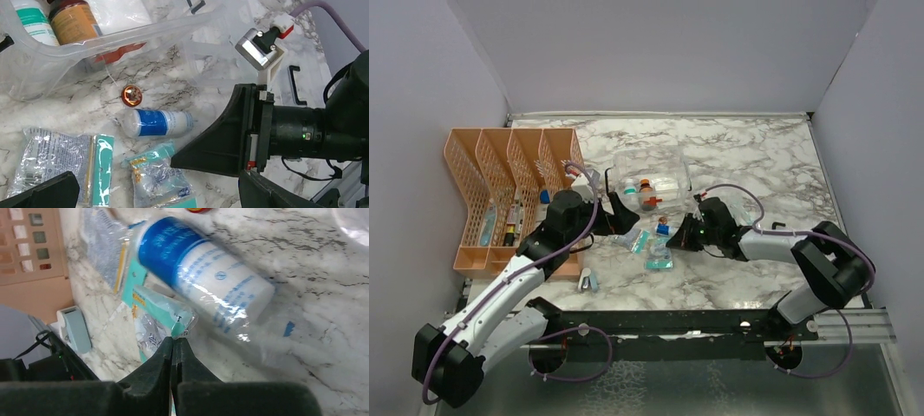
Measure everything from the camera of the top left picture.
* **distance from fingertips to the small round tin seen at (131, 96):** 8.1 in
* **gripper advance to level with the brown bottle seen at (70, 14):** 7.4 in
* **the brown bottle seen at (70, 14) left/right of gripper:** left
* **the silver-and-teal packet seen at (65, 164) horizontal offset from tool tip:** left 3.8 in
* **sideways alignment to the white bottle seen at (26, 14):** left 4.7 in
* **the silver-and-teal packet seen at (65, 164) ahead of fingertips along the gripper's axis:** 3.1 in
